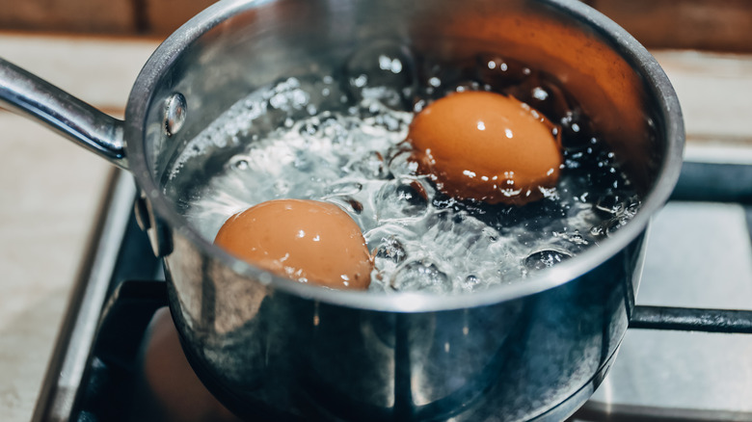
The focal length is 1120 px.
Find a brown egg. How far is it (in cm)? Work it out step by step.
Location: (301, 242)
Edges: (224, 224), (370, 259)
Apparent span = sqrt((370 - 224)^2 + (259 - 224)^2) = 150 px
Physical span ≈ 5.2 cm
Depth = focal length * physical span / apparent span = 1120 * 5.2 / 150 = 38.8 cm
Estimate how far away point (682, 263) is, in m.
0.475
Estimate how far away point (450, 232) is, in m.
0.424
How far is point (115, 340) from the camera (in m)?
0.430
